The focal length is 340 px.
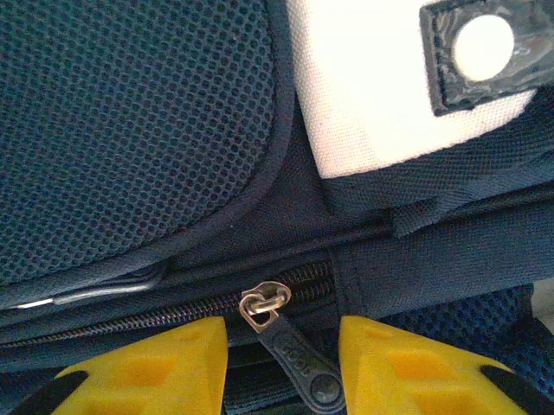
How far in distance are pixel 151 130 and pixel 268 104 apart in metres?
0.03

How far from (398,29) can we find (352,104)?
0.02m

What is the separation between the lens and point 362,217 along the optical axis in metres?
0.10

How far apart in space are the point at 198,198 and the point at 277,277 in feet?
0.11

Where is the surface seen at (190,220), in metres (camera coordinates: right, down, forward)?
(-0.022, 0.003, 0.085)

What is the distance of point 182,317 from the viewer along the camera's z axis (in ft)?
0.33

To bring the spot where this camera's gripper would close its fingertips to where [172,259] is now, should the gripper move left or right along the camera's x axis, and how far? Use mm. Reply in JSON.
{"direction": "left", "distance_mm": 32}

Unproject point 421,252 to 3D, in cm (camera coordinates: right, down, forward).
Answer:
(4.2, 1.3, 9.8)

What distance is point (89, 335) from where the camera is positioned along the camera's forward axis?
0.10m

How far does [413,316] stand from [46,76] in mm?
116

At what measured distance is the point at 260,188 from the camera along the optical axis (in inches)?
3.31

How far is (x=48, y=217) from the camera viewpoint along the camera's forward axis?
8.5cm

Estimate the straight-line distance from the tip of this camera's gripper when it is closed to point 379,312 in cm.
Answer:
2.8

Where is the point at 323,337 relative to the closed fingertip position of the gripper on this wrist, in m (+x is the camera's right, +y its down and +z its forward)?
(0.012, 0.004, 0.007)

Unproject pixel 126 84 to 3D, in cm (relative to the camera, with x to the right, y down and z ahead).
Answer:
(-3.5, -2.9, 7.9)

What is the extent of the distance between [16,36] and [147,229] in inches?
2.05

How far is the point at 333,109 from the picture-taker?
8.5cm

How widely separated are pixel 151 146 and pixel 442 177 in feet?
0.24

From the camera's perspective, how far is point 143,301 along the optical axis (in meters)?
0.10

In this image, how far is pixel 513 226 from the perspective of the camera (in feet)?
0.32

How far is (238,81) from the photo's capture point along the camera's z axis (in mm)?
79
